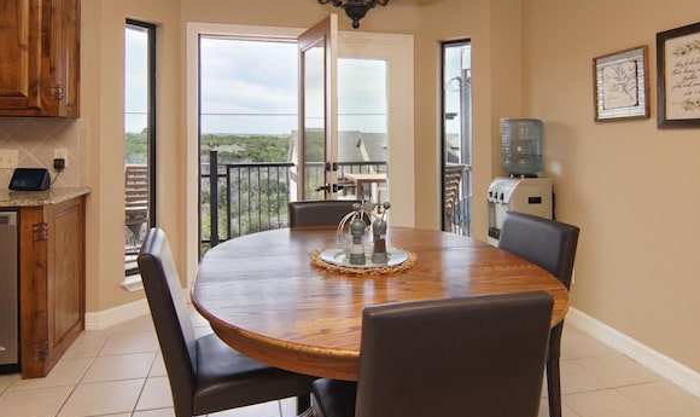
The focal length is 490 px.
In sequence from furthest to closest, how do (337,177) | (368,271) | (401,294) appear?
1. (337,177)
2. (368,271)
3. (401,294)

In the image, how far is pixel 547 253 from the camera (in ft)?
6.31

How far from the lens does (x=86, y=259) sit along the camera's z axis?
328cm

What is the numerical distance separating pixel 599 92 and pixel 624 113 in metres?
0.26

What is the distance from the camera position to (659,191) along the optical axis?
8.45 feet

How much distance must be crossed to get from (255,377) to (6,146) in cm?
263

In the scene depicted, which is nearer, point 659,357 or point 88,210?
point 659,357

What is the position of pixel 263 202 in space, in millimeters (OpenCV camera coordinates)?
(-935, -66, 5401)

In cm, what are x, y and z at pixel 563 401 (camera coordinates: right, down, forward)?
(99, 90, 228)

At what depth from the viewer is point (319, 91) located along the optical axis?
359 cm

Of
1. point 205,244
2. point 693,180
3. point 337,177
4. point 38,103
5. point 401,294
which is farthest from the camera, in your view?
point 205,244

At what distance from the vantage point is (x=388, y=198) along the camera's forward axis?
4.15m

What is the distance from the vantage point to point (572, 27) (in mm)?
3202

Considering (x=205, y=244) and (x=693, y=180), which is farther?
(x=205, y=244)

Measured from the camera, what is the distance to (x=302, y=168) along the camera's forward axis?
3882mm

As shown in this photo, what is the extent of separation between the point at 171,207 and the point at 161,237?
226 centimetres

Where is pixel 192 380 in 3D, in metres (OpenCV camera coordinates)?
(-0.46, 0.50, 1.47)

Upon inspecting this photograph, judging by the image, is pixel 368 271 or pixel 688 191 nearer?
pixel 368 271

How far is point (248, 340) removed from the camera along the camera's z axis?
3.90 feet

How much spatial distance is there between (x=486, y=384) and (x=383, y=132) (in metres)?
3.32

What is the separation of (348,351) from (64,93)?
2740mm

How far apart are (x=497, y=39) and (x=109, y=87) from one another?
9.13 feet

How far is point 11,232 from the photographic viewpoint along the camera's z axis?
2566 mm
